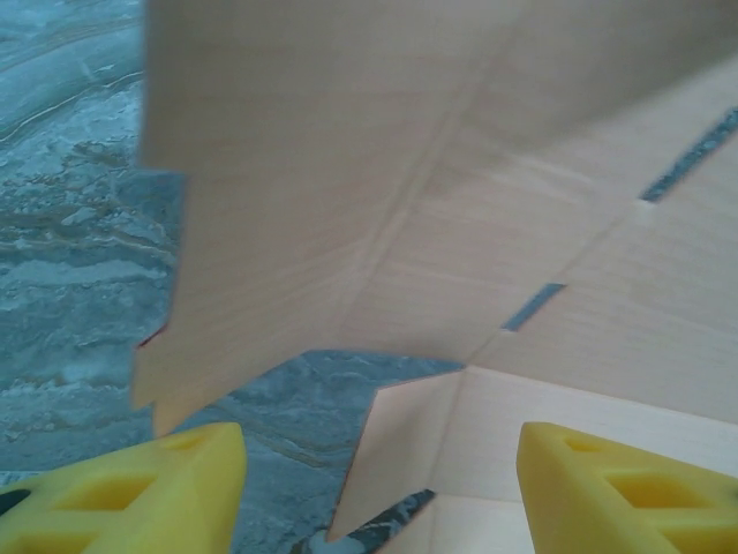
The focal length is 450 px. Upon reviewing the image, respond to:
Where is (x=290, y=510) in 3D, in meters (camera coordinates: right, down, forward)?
(-0.035, 0.096, 0.184)

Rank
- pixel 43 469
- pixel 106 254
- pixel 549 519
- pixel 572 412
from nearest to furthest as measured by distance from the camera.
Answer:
pixel 549 519 → pixel 572 412 → pixel 43 469 → pixel 106 254

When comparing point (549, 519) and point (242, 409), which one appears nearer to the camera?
point (549, 519)

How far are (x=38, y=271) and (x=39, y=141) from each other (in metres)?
0.09

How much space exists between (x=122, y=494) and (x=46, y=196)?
0.736 ft

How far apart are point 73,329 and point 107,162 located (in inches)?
3.95

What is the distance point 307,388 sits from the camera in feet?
0.69

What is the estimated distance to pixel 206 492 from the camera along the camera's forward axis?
2.99 inches

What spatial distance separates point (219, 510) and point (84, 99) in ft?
0.93

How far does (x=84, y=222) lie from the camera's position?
0.23m

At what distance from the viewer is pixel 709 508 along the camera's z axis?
0.194ft

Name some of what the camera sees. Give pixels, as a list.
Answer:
- paper box [381,197]

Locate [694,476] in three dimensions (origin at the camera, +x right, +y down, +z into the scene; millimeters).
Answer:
(48, 30, 67)

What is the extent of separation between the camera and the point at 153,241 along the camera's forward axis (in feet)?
0.76

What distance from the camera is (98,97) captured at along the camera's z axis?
27.3 centimetres

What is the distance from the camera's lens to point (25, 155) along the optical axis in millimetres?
246

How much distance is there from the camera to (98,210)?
0.24m

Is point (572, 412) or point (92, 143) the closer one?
point (572, 412)
